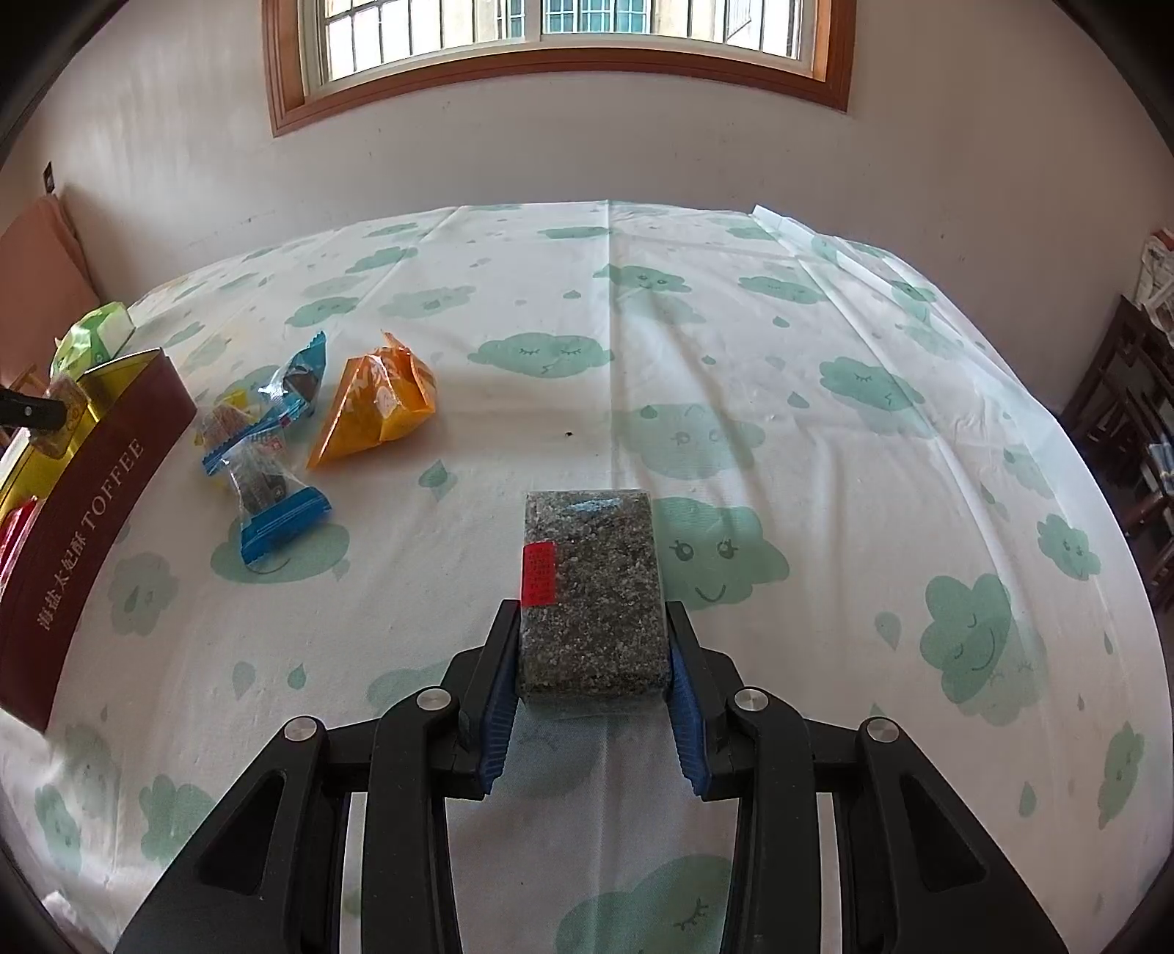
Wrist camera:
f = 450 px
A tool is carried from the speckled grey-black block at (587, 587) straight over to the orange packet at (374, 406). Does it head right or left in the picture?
left
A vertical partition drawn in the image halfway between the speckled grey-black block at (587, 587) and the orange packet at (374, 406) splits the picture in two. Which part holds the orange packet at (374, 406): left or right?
left
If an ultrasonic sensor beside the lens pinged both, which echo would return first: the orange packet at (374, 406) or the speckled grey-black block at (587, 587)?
the speckled grey-black block
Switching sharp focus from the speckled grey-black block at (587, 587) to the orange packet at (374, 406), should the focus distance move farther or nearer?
farther
